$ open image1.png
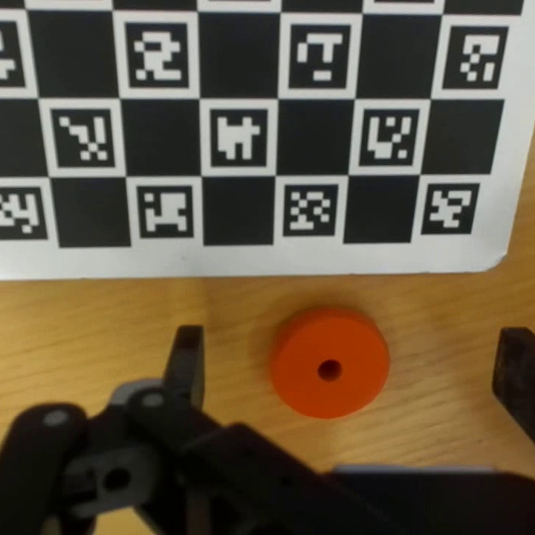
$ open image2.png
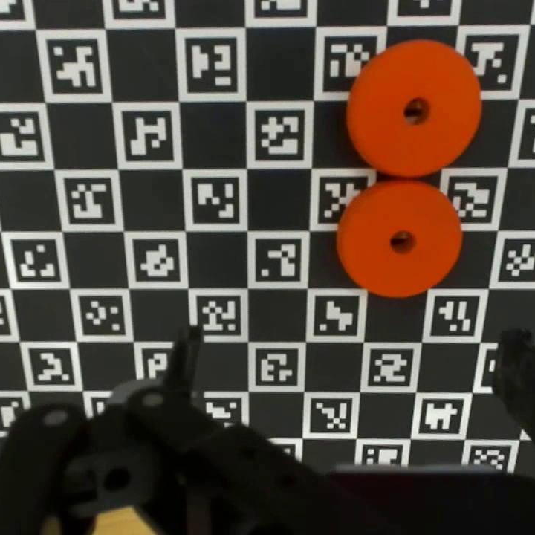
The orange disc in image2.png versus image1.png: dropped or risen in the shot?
risen

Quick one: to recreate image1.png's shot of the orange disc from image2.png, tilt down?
no

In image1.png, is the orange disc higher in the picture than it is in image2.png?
no

